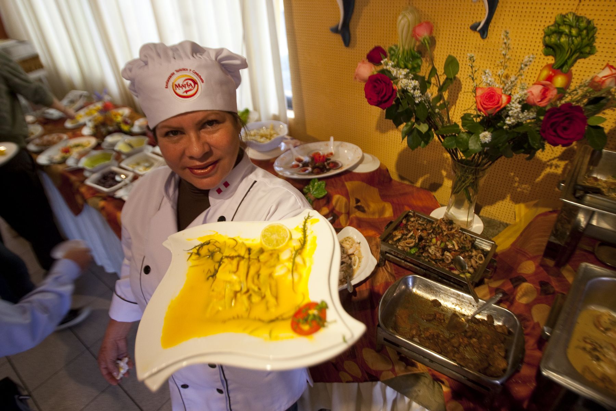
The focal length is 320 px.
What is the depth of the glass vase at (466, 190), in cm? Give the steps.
Endpoints: (470, 166), (462, 227)
Actual size ≈ 25.8 cm
Size in pixels = √((470 - 462)² + (227 - 166)²) = 62 px
Depth = focal length × actual size / size in pixels = 320 × 25.8 / 62 = 133.2 cm
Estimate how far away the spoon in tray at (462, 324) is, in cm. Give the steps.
Endpoints: (451, 333), (499, 292)
Actual size ≈ 20.5 cm
Size in pixels = √((499 - 451)² + (333 - 292)²) = 63 px
Depth = focal length × actual size / size in pixels = 320 × 20.5 / 63 = 104.1 cm
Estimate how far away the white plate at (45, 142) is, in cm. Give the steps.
Endpoints: (29, 150), (63, 133)
Actual size ≈ 29.2 cm
Size in pixels = √((63 - 29)² + (150 - 133)²) = 38 px
Depth = focal length × actual size / size in pixels = 320 × 29.2 / 38 = 245.9 cm
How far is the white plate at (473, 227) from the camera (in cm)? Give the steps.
Endpoints: (433, 210), (483, 229)
Actual size ≈ 24.8 cm
Size in pixels = √((483 - 433)² + (229 - 210)²) = 53 px
Depth = focal length × actual size / size in pixels = 320 × 24.8 / 53 = 149.7 cm
